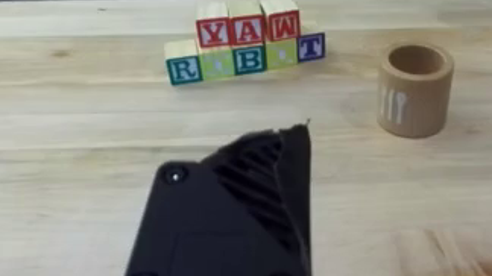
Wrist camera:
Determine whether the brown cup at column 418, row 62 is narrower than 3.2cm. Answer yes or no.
no
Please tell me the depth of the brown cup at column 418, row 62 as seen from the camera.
46.0cm
